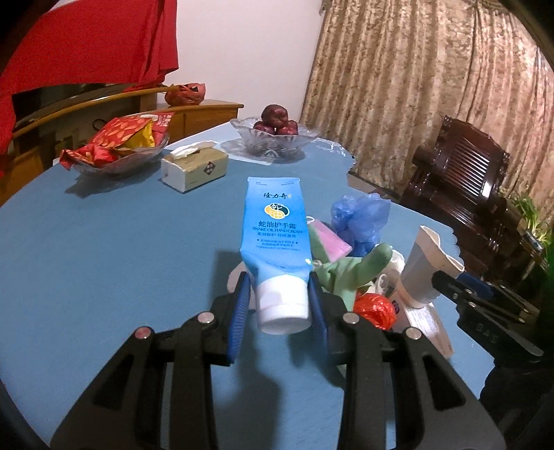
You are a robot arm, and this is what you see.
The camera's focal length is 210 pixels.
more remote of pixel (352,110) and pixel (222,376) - Pixel (352,110).
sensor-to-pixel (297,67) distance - 72.4 inches.
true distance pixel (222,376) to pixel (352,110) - 93.0 inches.
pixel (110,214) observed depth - 11.2 inches.
